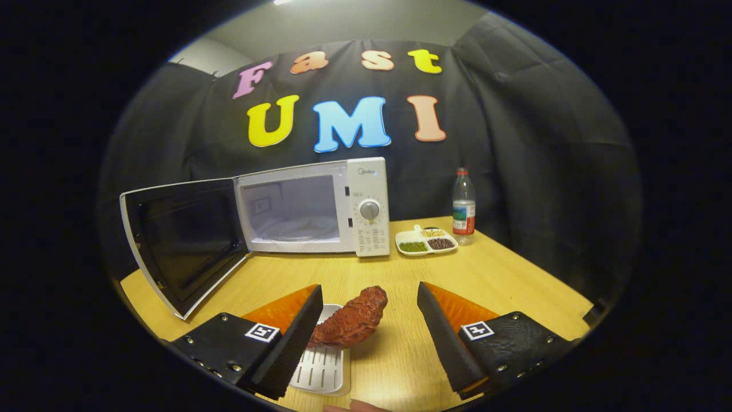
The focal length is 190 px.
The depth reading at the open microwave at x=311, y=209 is 409 millimetres.
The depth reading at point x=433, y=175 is 781 millimetres.
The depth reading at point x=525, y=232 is 590 millimetres.
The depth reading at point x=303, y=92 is 721 millimetres.
